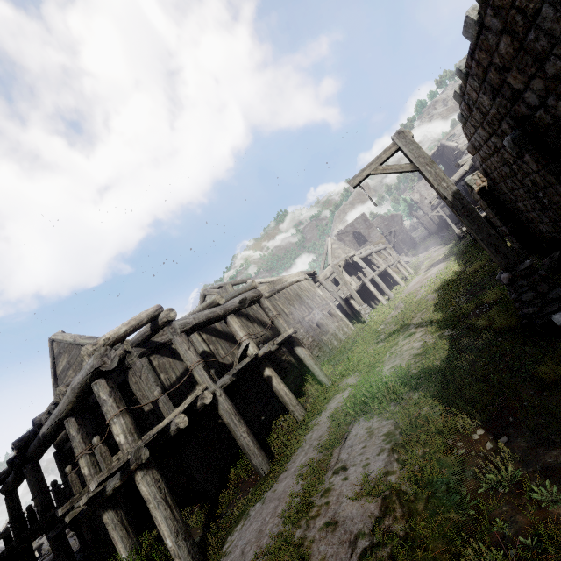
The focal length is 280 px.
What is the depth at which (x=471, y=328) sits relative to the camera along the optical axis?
7488mm

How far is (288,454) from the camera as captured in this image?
704 centimetres

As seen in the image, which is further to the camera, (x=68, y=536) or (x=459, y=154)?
(x=459, y=154)

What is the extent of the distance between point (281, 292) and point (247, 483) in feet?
37.7

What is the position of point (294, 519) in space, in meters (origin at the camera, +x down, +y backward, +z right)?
(3.84, -4.51, 0.22)

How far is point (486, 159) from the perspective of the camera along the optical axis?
28.9 feet

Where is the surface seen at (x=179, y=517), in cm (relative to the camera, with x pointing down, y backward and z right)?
(475, -562, -203)

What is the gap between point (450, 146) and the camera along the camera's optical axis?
31.0 m

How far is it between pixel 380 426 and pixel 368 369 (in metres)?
3.49

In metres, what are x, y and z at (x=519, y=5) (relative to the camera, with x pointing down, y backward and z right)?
(-3.93, -4.01, 3.42)

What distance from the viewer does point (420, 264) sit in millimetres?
37531

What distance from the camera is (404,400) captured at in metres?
5.71

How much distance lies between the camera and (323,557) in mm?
3523

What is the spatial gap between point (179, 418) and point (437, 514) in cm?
531

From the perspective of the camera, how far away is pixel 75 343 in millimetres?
11328

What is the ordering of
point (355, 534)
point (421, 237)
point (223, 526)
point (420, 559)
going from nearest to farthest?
point (420, 559) → point (355, 534) → point (223, 526) → point (421, 237)

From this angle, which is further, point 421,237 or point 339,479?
point 421,237

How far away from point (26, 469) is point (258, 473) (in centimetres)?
827

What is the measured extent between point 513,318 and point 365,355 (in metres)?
5.26

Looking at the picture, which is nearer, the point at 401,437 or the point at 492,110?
the point at 401,437

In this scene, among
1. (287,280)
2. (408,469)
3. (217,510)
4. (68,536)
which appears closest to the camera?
(408,469)

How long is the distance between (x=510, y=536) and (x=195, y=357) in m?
7.16

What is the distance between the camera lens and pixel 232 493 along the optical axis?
7.35m
